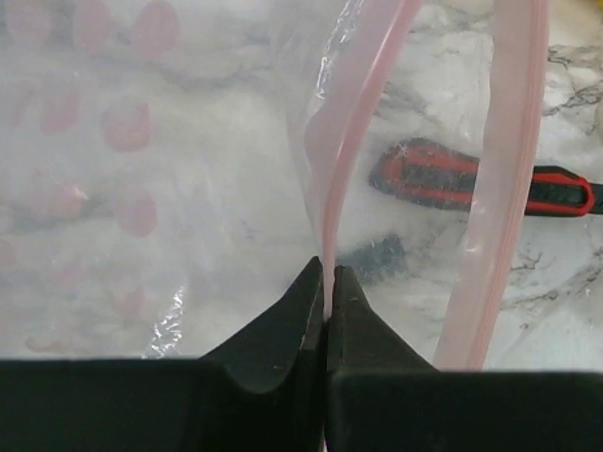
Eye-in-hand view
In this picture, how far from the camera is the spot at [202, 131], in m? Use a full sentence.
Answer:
The estimated depth of the spot at [202, 131] from the camera is 0.316 meters.
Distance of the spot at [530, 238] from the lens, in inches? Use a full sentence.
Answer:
The camera sees the spot at [530, 238] at a depth of 13.3 inches.
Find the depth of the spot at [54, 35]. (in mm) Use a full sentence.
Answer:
Relative to the camera, the spot at [54, 35] sits at a depth of 304 millimeters.
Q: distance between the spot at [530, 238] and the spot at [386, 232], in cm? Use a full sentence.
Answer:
The distance separating the spot at [530, 238] and the spot at [386, 232] is roughly 9.9 centimeters.
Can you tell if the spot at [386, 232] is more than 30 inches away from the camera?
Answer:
No.
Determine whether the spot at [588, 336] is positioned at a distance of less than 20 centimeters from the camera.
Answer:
No.
